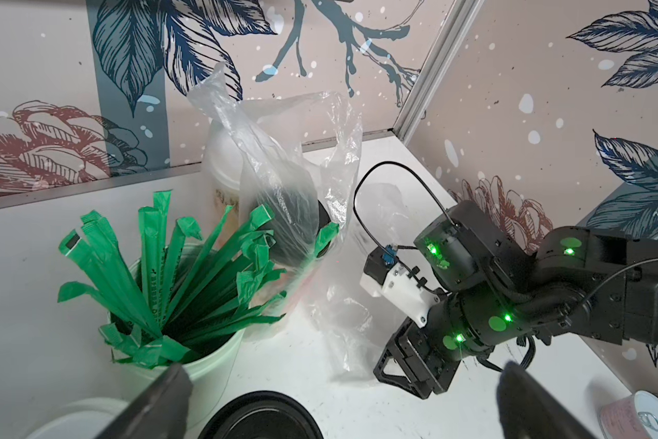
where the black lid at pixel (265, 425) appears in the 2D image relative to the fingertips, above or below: Below.
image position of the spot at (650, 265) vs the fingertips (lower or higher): Higher.
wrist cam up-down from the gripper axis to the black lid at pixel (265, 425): 6 inches down.
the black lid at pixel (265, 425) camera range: 9 inches.
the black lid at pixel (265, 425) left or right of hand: Left.
